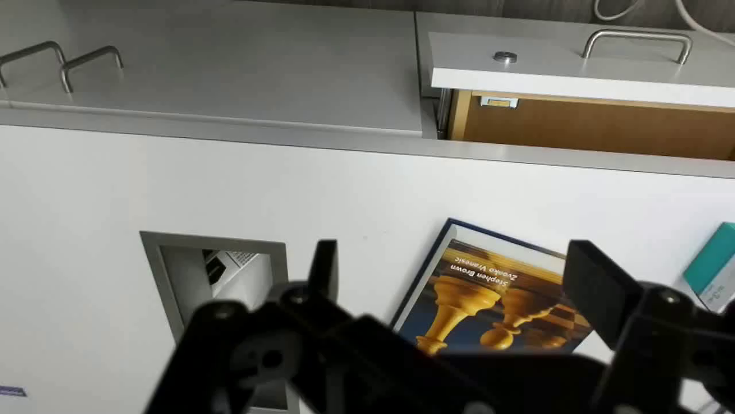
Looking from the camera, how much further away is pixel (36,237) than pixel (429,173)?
0.073 m
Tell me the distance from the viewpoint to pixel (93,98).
0.481 m
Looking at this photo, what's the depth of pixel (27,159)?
0.425 m
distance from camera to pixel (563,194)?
0.414 m
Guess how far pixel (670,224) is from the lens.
0.424 m
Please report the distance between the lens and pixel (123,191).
0.441 m
